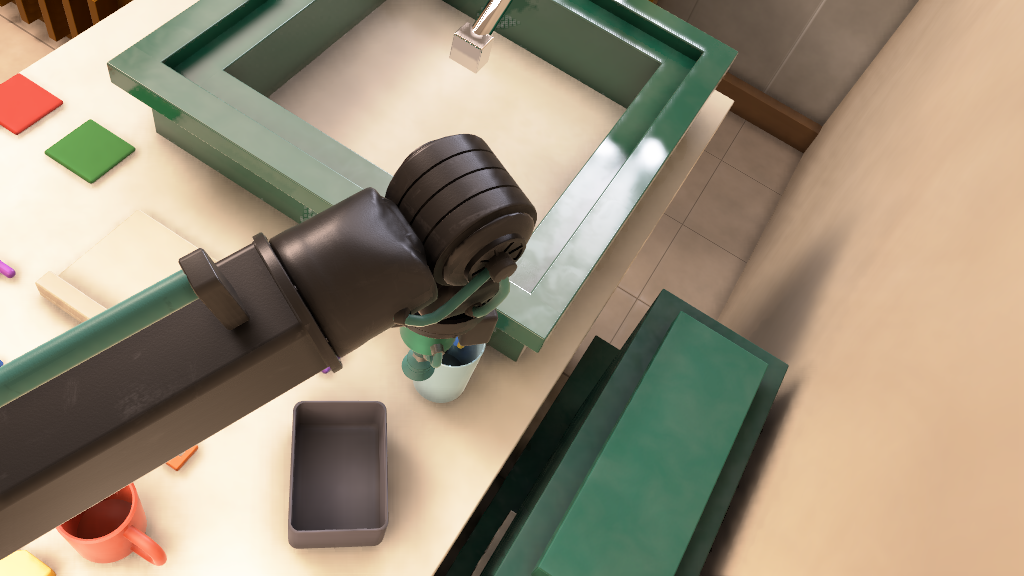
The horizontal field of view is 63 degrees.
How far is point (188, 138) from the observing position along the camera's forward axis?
98.0cm

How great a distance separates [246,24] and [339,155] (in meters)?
0.225

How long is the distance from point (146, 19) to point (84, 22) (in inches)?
41.64

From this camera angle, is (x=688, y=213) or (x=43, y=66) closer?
(x=43, y=66)

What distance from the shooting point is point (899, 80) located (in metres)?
1.647

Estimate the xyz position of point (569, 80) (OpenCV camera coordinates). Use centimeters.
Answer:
(8.4, -30.5, 122.2)

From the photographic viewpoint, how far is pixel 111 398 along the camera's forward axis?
0.390 meters

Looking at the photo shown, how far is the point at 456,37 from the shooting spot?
98.7cm

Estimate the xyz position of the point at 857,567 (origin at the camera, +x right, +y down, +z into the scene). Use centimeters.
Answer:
(24.2, 19.6, 58.3)

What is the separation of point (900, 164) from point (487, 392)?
713mm

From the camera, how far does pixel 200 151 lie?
98.7cm

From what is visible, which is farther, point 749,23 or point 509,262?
point 749,23

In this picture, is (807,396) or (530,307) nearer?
(530,307)

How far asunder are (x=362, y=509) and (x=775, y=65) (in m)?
2.029

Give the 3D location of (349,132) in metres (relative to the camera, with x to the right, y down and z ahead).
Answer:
(-0.210, -0.201, 1.077)

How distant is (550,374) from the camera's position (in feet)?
3.125

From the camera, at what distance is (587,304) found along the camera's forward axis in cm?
101.6

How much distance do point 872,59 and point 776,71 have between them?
26.7cm

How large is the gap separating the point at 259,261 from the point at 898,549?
440 mm

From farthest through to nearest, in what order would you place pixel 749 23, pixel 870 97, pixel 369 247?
1. pixel 749 23
2. pixel 870 97
3. pixel 369 247

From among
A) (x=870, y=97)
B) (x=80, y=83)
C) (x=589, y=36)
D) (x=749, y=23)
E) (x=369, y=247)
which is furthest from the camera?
(x=749, y=23)

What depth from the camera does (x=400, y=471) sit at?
2.799ft

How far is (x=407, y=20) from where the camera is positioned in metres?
1.214
